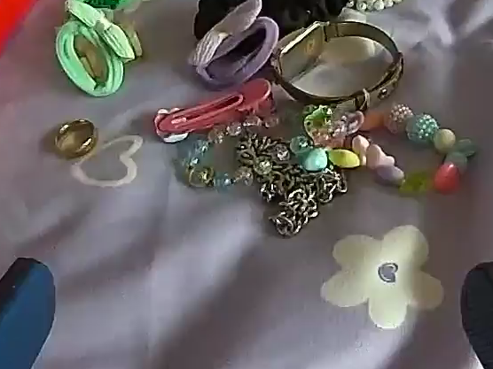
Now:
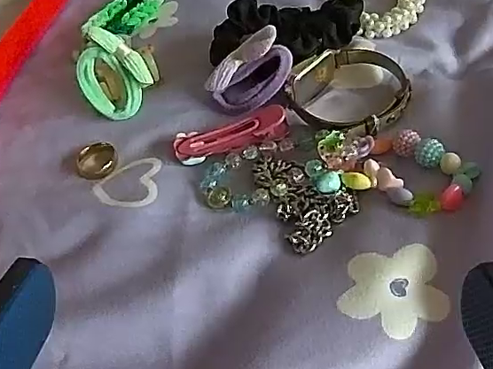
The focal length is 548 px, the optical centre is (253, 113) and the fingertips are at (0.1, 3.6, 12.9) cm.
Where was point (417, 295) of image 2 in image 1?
[407, 282]
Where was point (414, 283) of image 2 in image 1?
[405, 268]
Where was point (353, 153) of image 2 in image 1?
[341, 129]
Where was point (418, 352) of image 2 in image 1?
[407, 342]
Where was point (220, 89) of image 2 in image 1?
[203, 63]
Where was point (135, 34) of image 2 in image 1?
[119, 8]
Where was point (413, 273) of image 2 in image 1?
[404, 258]
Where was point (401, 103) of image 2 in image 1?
[393, 77]
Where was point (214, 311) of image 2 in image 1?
[193, 298]
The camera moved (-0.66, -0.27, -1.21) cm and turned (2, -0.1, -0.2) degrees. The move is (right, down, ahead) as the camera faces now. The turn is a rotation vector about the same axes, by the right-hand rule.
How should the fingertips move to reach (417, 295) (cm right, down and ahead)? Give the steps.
Same point in image 1: (407, 282)
Lens distortion: too large to triangulate
Depth ≈ 18.5 cm
Right of the camera ≈ 6.0 cm
Down from the camera ≈ 6.7 cm
From the fingertips = (right, down, depth) - fingertips = (6.0, 6.7, 18.5) - (0.1, 3.6, 12.9) = (5.9, 3.1, 5.6) cm
Between the fingers? no
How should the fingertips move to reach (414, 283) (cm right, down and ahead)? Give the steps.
Same point in image 1: (405, 268)
Lens distortion: too large to triangulate
Depth ≈ 18.9 cm
Right of the camera ≈ 6.0 cm
Down from the camera ≈ 6.3 cm
From the fingertips = (right, down, depth) - fingertips = (6.0, 6.3, 18.9) - (0.1, 3.6, 12.9) = (5.9, 2.7, 6.0) cm
Between the fingers? no
